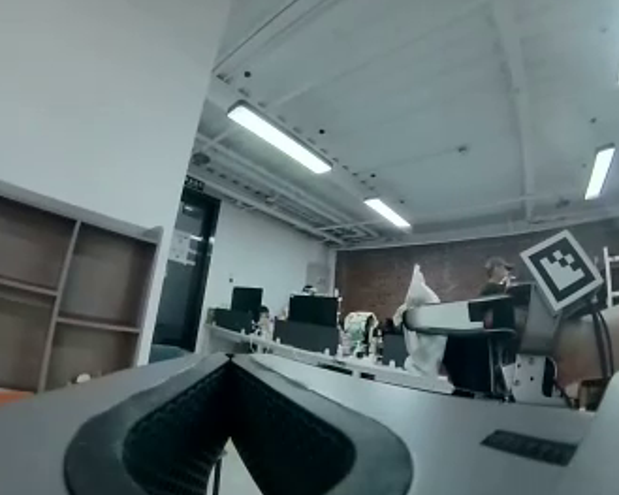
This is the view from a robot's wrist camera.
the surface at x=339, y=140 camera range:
303.1 centimeters.
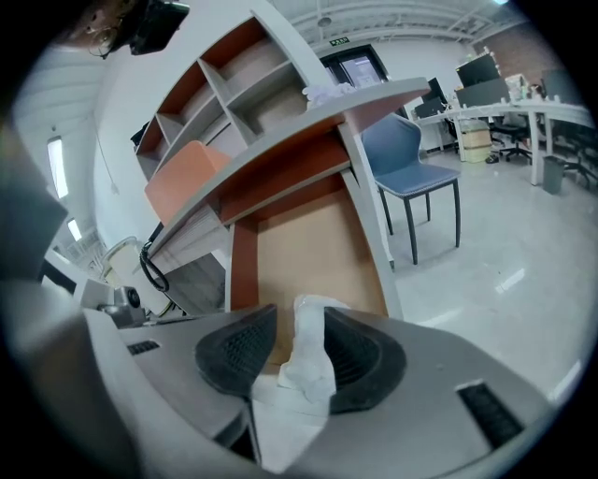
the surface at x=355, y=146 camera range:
13.1 centimeters.
